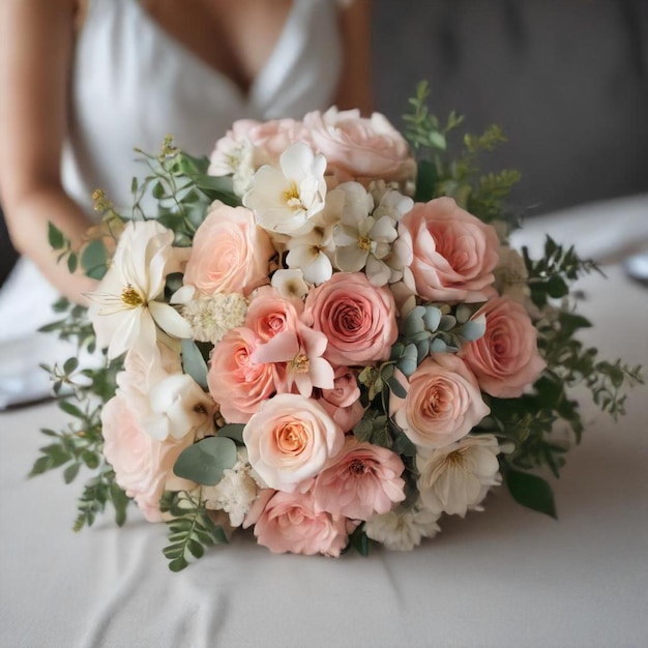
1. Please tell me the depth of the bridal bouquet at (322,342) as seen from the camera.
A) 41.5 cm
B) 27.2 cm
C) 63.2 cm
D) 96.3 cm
C
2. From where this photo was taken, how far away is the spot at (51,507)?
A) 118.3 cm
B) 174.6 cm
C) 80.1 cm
C
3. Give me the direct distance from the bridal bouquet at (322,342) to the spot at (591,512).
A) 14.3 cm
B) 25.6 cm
B
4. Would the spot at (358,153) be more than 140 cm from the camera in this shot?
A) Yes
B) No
B
